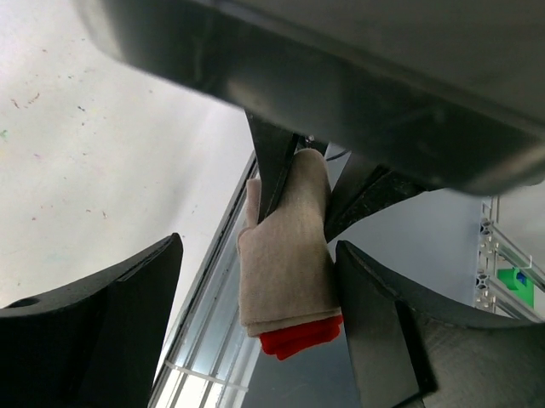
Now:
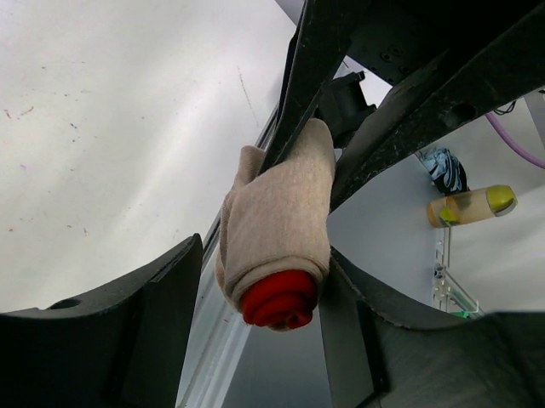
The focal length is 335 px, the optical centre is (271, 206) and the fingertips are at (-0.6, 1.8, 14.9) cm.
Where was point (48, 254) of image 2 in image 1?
[70, 239]
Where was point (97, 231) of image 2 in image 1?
[116, 213]
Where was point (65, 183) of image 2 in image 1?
[79, 168]
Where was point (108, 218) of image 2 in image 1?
[125, 199]
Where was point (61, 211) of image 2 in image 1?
[79, 196]
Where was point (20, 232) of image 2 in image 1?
[42, 220]
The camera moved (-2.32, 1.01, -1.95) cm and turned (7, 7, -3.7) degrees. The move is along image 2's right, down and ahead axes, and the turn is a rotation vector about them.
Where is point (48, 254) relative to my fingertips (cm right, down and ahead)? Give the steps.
Same point in image 1: (70, 239)
Lens distortion: small
Without the rotation = (70, 239) rotated by (-7, -7, 3.7) degrees = (2, 270)
Disparity in x = 2 - 48 = -46 px
Pixels from centre = 2 - 271 = -269 px
Depth = (focal length * move right - pixels from centre * move ahead) / disparity = (335 * (-2.32) - (-269) * (-1.95)) / (-46) = (-777.2 - 524.55) / (-46) = -1301.75 / (-46) = 28.3 cm
Right of the camera: about -19.1 cm
Down from the camera: about 4.2 cm
From the fingertips = (right, down, depth) - fingertips = (-19.1, 4.2, 28.3) - (-0.6, 1.8, 14.9) = (-18.5, 2.4, 13.4) cm
Is that point where the fingertips would close? no
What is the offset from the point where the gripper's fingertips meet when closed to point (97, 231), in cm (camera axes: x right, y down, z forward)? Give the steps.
Same point in image 1: (116, 213)
Lens distortion: small
Without the rotation = (116, 213) rotated by (-7, -7, 3.7) degrees = (60, 244)
Disparity in x = 60 - 97 = -37 px
Pixels from centre = 60 - 271 = -211 px
Depth = (focal length * move right - pixels from centre * move ahead) / disparity = (335 * (-2.32) - (-211) * (-1.95)) / (-37) = (-777.2 - 411.45) / (-37) = -1188.65 / (-37) = 32.1 cm
Right of the camera: about -16.8 cm
Down from the camera: about 2.5 cm
From the fingertips = (right, down, depth) - fingertips = (-16.8, 2.5, 32.1) - (-0.6, 1.8, 14.9) = (-16.2, 0.7, 17.2) cm
Is that point where the fingertips would close? no
